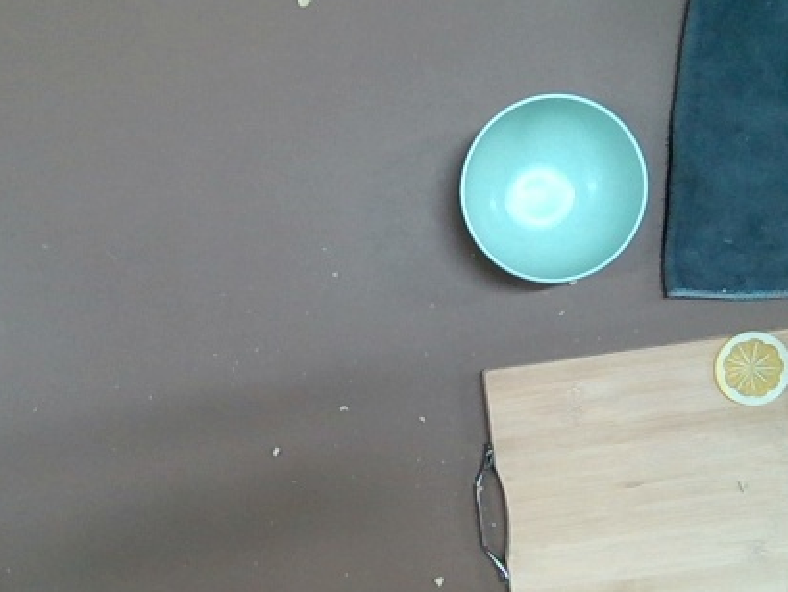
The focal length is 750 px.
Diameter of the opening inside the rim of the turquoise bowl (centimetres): 12 centimeters
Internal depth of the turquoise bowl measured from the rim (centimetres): 4 centimeters
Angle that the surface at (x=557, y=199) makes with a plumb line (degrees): 84°
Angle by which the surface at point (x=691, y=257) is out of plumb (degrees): 90°
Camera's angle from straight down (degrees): 1°
